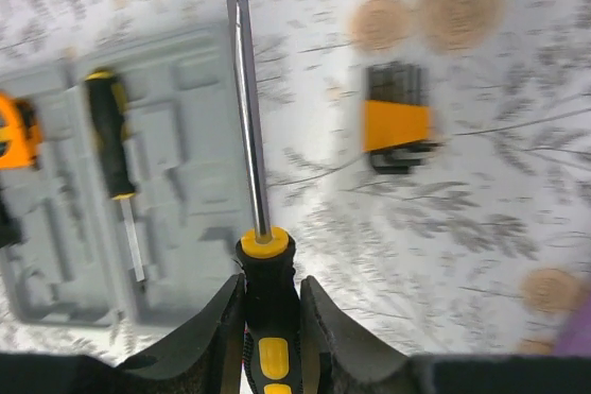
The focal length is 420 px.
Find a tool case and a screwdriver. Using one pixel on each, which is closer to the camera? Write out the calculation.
Tool case: pixel (67, 275), depth ~ 34.3 cm
Screwdriver: pixel (107, 102), depth ~ 27.7 cm
Depths: 27.7 < 34.3
Closer to the camera: screwdriver
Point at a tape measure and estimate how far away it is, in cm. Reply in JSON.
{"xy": [3, 136], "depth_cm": 31.3}
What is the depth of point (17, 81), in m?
0.329
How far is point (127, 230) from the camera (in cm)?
29.9
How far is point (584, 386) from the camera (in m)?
0.032
